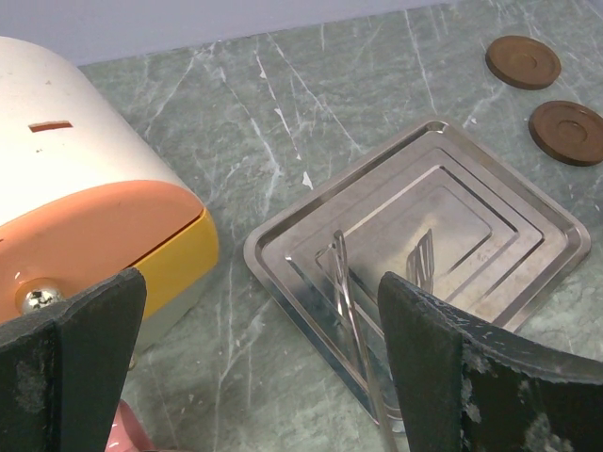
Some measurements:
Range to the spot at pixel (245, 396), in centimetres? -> 38.6 centimetres.
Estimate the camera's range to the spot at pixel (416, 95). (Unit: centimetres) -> 60.1 centimetres.
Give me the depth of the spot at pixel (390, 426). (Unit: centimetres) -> 38.5 centimetres.
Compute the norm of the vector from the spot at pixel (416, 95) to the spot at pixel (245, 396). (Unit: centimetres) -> 46.9 centimetres.
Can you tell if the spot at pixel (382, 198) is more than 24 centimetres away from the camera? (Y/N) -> Y.
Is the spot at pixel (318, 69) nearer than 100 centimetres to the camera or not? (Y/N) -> Y.
